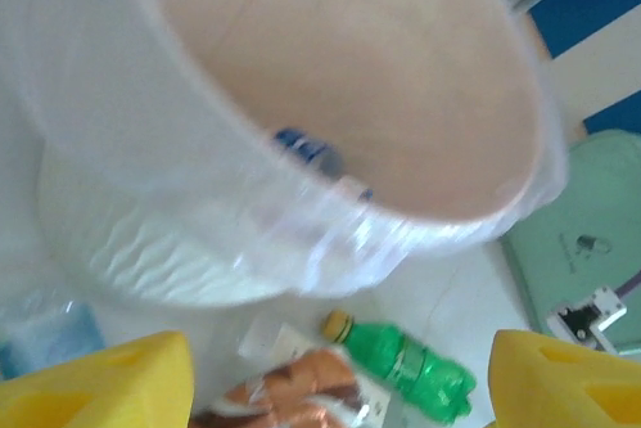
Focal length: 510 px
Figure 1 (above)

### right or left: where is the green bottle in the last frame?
right

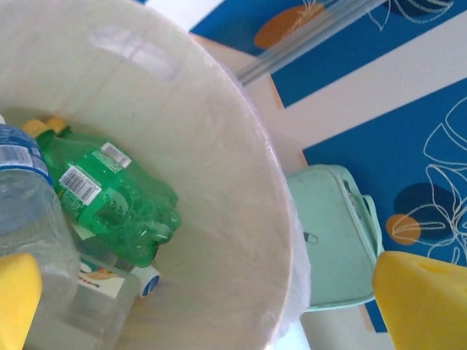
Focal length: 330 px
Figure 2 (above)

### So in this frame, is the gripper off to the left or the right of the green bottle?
right

